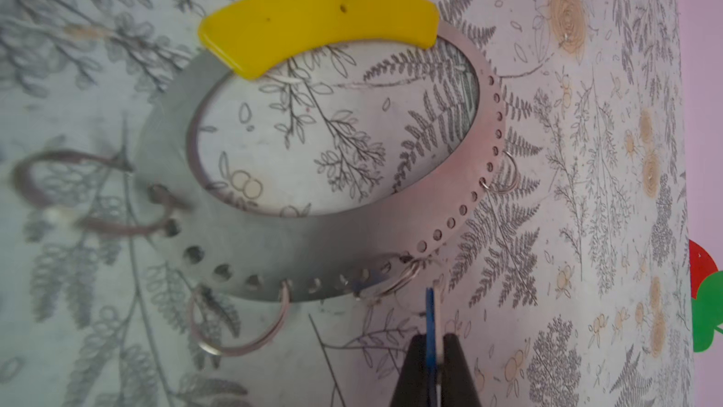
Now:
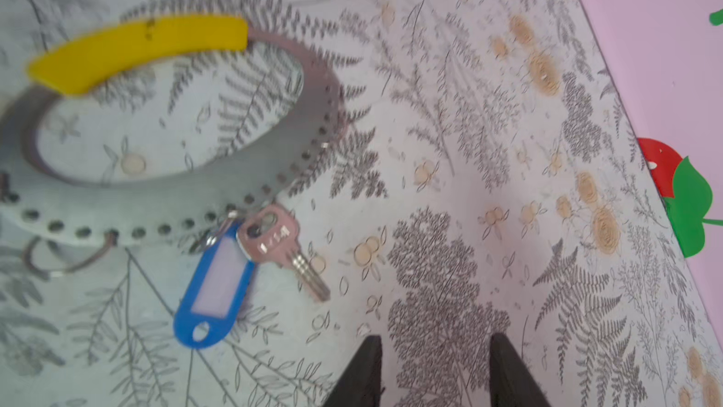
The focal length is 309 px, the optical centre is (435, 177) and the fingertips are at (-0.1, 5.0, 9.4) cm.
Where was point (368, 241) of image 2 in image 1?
[516, 355]
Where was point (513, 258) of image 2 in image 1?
[603, 366]
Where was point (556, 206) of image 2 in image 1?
[635, 311]
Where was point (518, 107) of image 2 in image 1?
[630, 208]
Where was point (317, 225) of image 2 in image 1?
[484, 338]
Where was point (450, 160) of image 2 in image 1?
[581, 264]
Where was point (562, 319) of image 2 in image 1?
out of view
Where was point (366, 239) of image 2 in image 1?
[515, 352]
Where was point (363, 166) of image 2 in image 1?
[525, 270]
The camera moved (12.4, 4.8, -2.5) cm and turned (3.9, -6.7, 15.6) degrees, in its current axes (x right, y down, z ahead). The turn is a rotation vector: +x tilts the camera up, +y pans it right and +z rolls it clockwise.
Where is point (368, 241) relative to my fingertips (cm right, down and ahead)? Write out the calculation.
Same point in image 1: (516, 355)
Lens distortion: small
With the camera's turn undone = (516, 355) rotated by (-3.9, 6.7, -15.6) degrees = (613, 357)
Disparity in x = 613 - 368 = 245 px
Pixels from centre = 613 - 435 = 178 px
Depth = (focal length * move right - pixels from centre * move ahead) / disparity = (309 * 12.4 - 178 * (-2.5)) / 245 = (3831.6 - (-445)) / 245 = 4276.6 / 245 = 17.5 cm
Right of the camera: about -3.8 cm
Down from the camera: about 3.4 cm
Offset = (right, down, depth) - fingertips = (-3.8, 3.4, 17.5) - (-0.1, 5.0, 9.4) = (-3.7, -1.6, 8.1) cm
Between the fingers? no
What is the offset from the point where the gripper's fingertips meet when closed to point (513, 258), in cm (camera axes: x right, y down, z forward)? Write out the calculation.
Same point in image 1: (603, 366)
Lens distortion: small
With the camera's turn undone = (603, 366) rotated by (-3.9, 6.7, -15.6) degrees = (717, 349)
Disparity in x = 717 - 513 = 204 px
Pixels from centre = 717 - 435 = 282 px
Depth = (focal length * move right - pixels from centre * move ahead) / disparity = (309 * 12.4 - 282 * (-2.5)) / 204 = (3831.6 - (-705)) / 204 = 4536.6 / 204 = 22.2 cm
Right of the camera: about 5.6 cm
Down from the camera: about 5.4 cm
Offset = (right, down, depth) - fingertips = (5.6, 5.4, 22.2) - (-0.1, 5.0, 9.4) = (5.7, 0.4, 12.8) cm
Between the fingers? no
